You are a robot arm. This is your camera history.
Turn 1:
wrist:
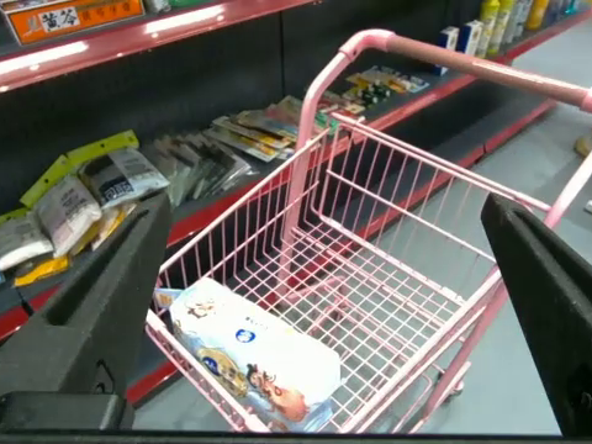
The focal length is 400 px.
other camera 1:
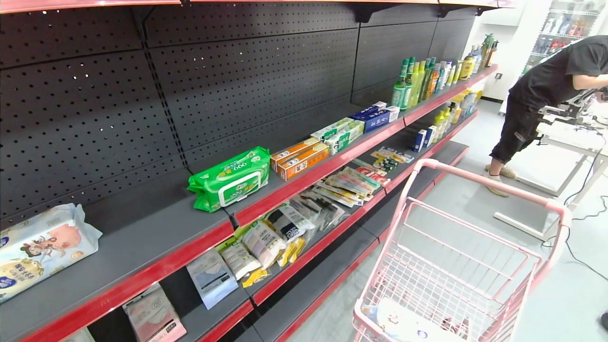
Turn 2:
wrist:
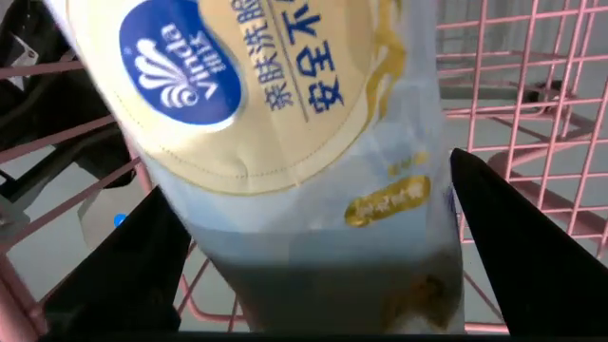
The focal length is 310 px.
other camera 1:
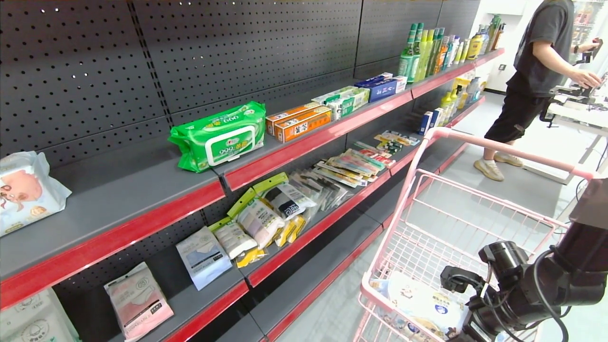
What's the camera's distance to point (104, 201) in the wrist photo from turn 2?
0.70 metres

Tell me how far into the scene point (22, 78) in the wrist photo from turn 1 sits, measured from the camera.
0.57 metres

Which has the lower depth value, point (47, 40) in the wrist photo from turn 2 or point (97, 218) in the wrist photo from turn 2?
Point (47, 40) in the wrist photo from turn 2

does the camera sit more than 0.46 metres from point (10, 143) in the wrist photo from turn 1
Yes

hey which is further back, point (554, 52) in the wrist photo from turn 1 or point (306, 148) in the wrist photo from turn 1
Point (554, 52) in the wrist photo from turn 1

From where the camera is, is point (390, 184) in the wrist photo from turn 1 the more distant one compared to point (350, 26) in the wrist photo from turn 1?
Yes

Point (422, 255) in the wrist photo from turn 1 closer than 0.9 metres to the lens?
No

